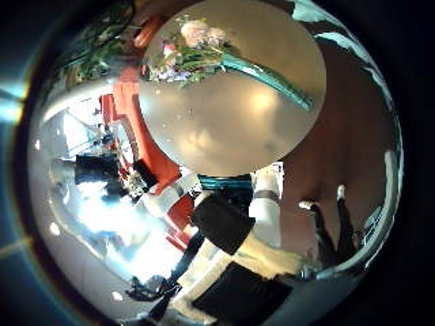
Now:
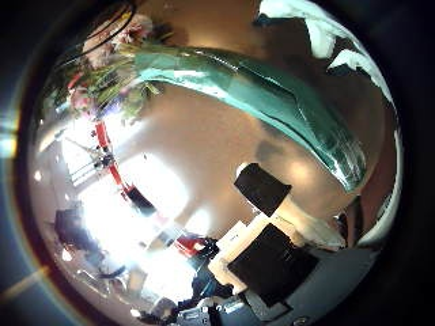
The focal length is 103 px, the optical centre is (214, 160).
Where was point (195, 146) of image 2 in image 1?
[235, 99]
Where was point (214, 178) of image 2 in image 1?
[241, 115]
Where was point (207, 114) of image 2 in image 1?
[244, 87]
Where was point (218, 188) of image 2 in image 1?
[241, 120]
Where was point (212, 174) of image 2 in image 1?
[240, 113]
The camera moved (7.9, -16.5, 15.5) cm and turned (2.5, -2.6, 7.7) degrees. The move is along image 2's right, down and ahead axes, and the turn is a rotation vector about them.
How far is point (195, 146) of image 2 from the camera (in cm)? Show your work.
Match in image 1: (235, 99)
Lens distortion: too large to triangulate
Depth ≈ 13.7 cm
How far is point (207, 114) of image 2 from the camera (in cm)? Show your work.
Match in image 1: (244, 87)
Lens distortion: too large to triangulate
Depth ≈ 10.9 cm
